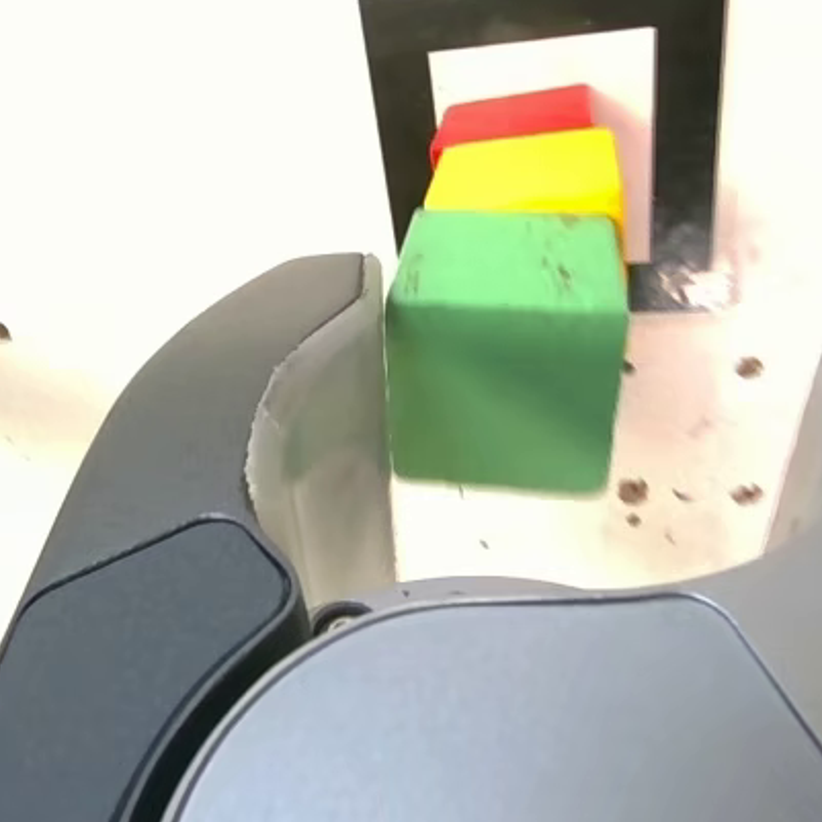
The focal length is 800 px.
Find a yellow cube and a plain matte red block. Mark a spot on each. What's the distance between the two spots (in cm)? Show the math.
Yellow cube: pixel (579, 160), depth ~ 17.2 cm
Plain matte red block: pixel (562, 109), depth ~ 21.5 cm
Gap across the image ~ 2.5 cm
Depth gap = 21.5 - 17.2 = 4.3 cm
Straight-line distance = sqrt(gap across the image**2 + depth gap**2) = sqrt(2.5**2 + 4.3**2) = 5.0 cm
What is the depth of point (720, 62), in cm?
21.5
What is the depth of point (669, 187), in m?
0.236
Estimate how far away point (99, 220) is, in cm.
27.9
